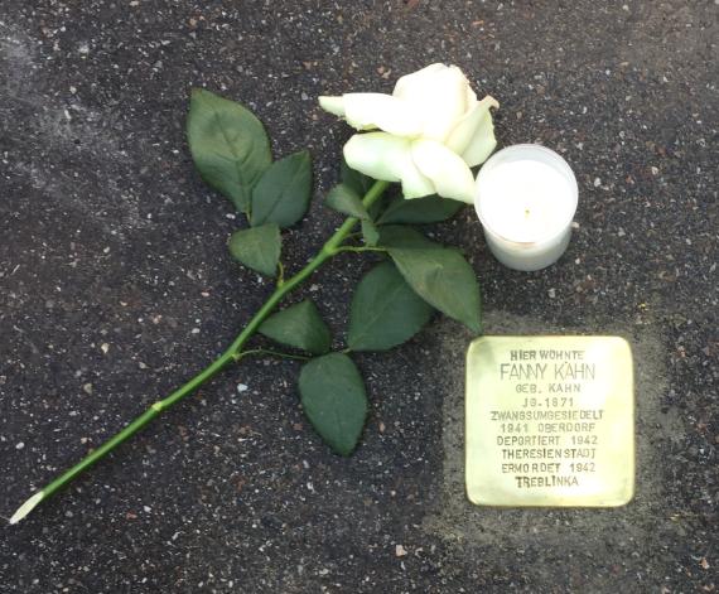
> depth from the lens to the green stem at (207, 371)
~769 mm.
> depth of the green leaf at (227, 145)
~765 mm.
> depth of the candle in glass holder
~721 mm.
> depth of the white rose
~697 mm.
